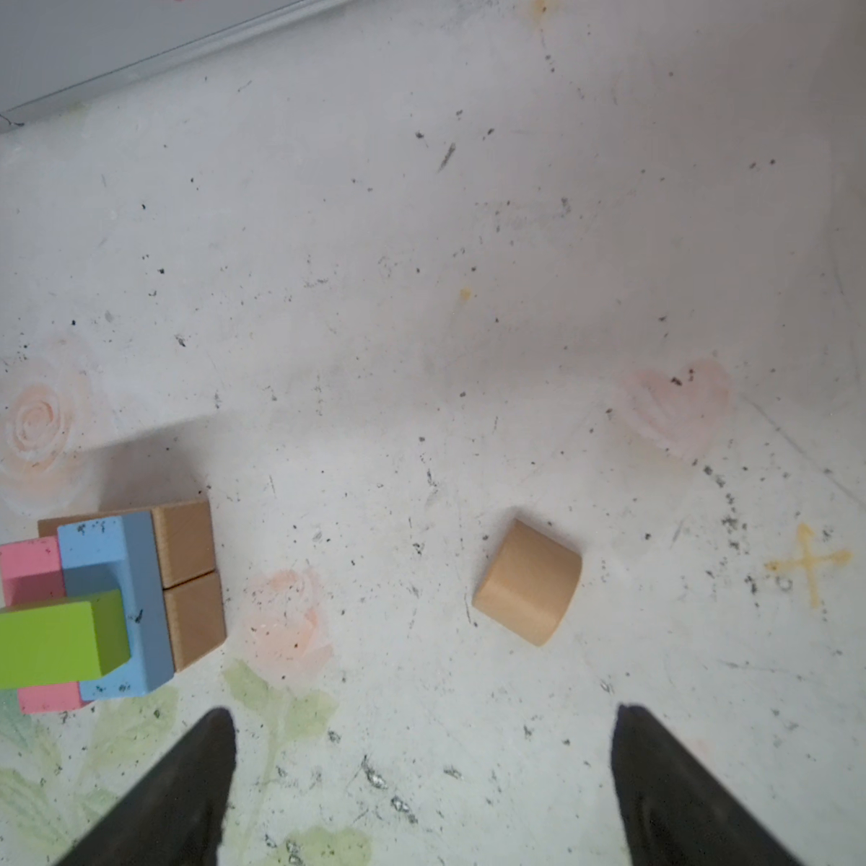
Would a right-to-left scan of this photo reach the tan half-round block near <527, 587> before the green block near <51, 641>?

yes

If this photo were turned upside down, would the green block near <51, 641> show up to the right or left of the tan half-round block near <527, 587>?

right

